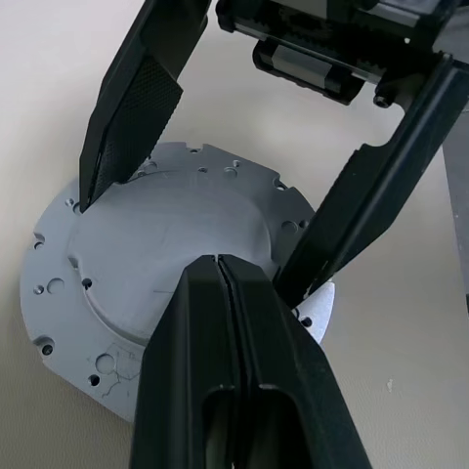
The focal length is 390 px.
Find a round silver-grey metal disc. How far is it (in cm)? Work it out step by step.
Location: (103, 269)
Edge pixels: (43, 360), (242, 158)
Apparent span = sqrt((242 - 43)^2 + (360 - 158)^2) = 284 px
Physical span ≈ 8.7 cm
Distance from the camera = focal length * physical span / apparent span = 390 * 8.7 / 284 = 11.9 cm
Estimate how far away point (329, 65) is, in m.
0.107
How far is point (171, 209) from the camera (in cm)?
12.0
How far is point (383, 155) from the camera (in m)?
0.087
